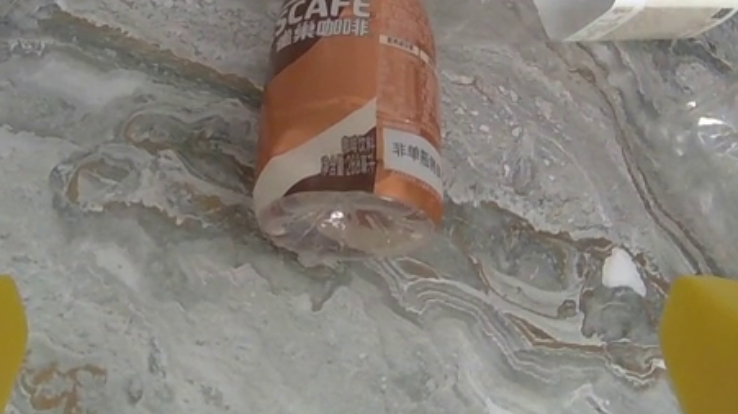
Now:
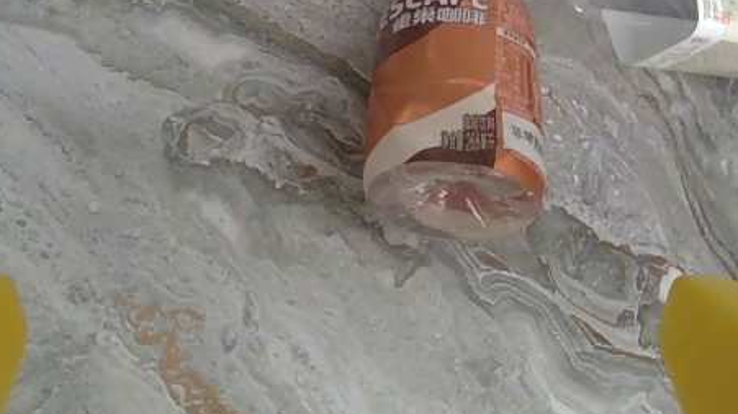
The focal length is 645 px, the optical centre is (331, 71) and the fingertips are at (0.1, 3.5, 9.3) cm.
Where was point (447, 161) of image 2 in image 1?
[325, 190]
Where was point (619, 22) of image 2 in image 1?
out of view
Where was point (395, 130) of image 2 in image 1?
[273, 160]
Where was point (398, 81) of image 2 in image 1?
[279, 105]
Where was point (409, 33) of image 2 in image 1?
[291, 51]
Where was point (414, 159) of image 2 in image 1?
[294, 190]
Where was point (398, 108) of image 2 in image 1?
[278, 136]
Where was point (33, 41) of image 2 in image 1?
out of view
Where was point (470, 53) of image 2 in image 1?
[350, 67]
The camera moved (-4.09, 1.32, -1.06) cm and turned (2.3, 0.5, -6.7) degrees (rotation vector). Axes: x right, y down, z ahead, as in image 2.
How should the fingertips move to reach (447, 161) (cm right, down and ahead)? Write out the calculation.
Same point in image 1: (325, 190)
Lens distortion: small
Without the rotation = (325, 190) rotated by (-2.3, -0.5, 6.7) degrees = (304, 215)
Disparity in x = 304 - 447 = -143 px
Pixels from centre = 304 - 331 = -27 px
Depth = (focal length · move right - pixels from centre · move ahead) / disparity = (645 · (-4.09) - (-27) · (-1.06)) / (-143) = (-2638.05 - 28.62) / (-143) = -2666.67 / (-143) = 18.6 cm
Right of the camera = (x - centre x) · depth / focal length = (447 - 331) · 18.6 / 645 = 3.3 cm
Down from the camera = (y - centre y) · depth / focal length = (161 - 71) · 18.6 / 645 = 2.6 cm
From the fingertips = (right, down, depth) - fingertips = (3.3, 2.6, 18.6) - (0.1, 3.5, 9.3) = (3.2, -0.9, 9.3) cm
If I closed now, would that point be between the fingertips? no
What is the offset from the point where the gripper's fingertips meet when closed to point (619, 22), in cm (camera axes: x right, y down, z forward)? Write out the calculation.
Same point in image 1: out of view, so can't triangulate
Depth by eye ≈ 27.8 cm
Right of the camera = (x - centre x) · depth / focal length = (619 - 331) · 27.8 / 645 = 12.4 cm
Down from the camera = (y - centre y) · depth / focal length = (22 - 71) · 27.8 / 645 = -2.1 cm
From the fingertips = (right, down, depth) - fingertips = (12.4, -2.1, 27.8) - (0.1, 3.5, 9.3) = (12.3, -5.6, 18.5) cm
If I closed now, would that point be between the fingertips? no
